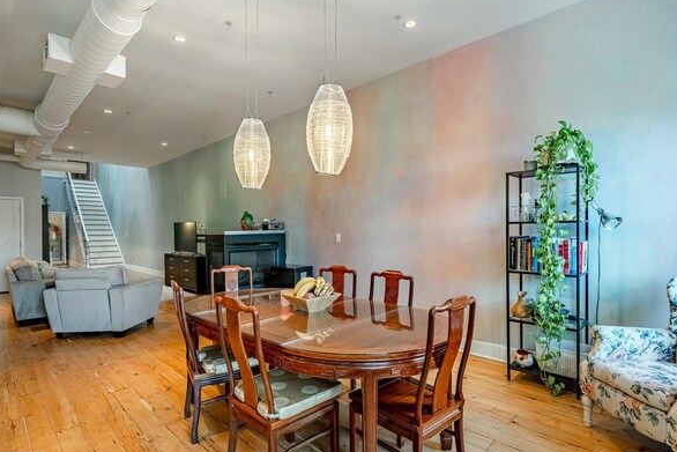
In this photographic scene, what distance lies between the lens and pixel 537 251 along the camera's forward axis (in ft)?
9.30

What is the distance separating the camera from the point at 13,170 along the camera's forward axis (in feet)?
25.6

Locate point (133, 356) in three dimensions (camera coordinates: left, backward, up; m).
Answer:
(2.16, -3.71, -1.38)

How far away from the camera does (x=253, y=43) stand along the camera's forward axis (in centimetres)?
361

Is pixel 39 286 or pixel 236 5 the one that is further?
pixel 39 286

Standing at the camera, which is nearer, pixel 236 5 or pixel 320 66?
pixel 236 5

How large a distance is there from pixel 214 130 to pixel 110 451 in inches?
222

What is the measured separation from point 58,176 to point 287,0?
45.6ft

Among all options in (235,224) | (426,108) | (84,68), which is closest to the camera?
(84,68)

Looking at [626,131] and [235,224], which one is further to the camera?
[235,224]

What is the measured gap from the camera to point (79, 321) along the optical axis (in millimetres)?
4295

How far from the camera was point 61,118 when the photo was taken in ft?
14.8

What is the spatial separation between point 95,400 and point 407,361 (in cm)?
257

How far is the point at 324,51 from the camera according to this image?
3.78m

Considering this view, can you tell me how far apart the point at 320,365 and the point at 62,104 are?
175 inches

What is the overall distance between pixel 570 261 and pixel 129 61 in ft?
15.5

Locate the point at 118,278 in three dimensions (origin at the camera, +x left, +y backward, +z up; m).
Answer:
(2.83, -4.55, -0.67)

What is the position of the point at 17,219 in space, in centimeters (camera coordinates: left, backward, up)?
(703, -776, 15)

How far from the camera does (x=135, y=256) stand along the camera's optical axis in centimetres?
1058

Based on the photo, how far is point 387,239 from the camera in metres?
4.37

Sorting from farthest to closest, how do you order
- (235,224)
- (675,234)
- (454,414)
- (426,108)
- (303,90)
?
(235,224) > (303,90) > (426,108) > (675,234) > (454,414)

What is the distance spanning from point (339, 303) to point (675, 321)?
7.26ft

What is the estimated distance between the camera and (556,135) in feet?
9.19
